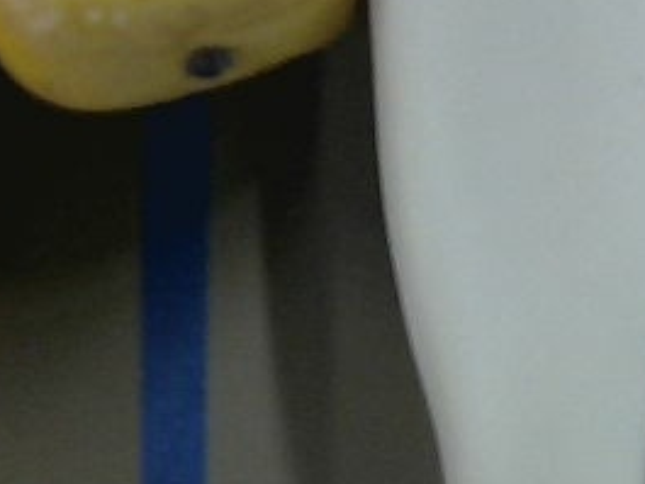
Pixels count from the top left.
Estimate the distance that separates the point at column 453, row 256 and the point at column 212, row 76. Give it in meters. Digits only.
0.036

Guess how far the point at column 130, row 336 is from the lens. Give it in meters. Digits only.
0.171

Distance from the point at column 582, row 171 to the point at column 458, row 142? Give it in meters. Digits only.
0.013

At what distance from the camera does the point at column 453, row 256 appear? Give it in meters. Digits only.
0.114

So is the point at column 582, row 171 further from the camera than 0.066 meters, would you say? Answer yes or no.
Yes.

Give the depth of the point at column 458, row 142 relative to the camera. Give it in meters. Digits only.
0.112

